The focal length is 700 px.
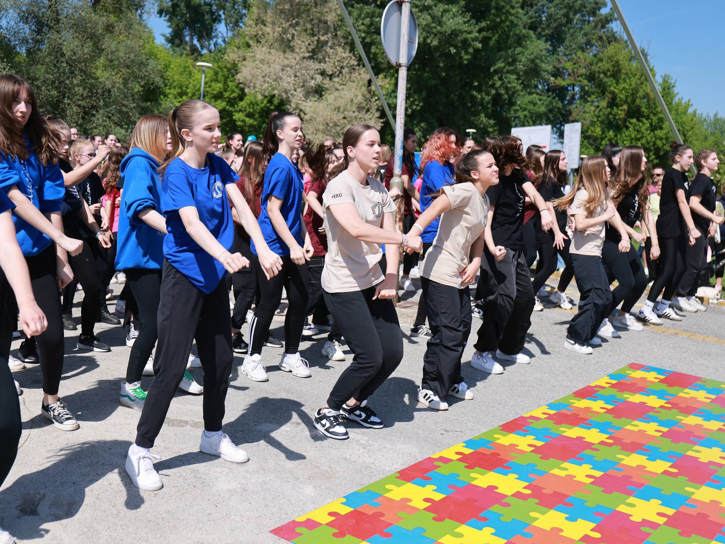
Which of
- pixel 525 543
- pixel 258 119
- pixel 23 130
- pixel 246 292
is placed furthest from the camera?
pixel 258 119

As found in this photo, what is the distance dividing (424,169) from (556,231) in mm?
1745

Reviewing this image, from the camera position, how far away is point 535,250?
871 centimetres

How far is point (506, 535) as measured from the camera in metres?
3.46

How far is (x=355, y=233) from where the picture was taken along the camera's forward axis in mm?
4285

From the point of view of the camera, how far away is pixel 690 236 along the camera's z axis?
899 centimetres

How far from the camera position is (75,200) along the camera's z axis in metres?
6.08

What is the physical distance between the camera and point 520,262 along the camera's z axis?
20.8ft

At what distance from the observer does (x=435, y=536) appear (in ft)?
11.1

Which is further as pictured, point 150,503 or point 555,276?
point 555,276

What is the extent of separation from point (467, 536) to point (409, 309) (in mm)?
5491

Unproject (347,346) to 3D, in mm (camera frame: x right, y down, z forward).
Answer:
(-157, 766, 7167)

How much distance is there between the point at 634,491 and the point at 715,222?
6309 mm

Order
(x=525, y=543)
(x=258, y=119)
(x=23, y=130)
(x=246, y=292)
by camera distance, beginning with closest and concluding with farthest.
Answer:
1. (x=525, y=543)
2. (x=23, y=130)
3. (x=246, y=292)
4. (x=258, y=119)

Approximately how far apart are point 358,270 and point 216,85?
48.4 m

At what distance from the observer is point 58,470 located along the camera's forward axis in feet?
12.3

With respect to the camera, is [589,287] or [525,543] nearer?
[525,543]

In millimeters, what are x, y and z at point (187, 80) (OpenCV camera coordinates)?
(-12905, -14104, 51475)

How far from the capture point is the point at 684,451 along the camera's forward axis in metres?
4.80

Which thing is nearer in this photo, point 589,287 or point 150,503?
point 150,503

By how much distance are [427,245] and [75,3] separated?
3283 cm

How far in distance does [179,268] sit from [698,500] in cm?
319

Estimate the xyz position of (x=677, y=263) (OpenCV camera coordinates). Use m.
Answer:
(4.01, -0.11, 8.98)
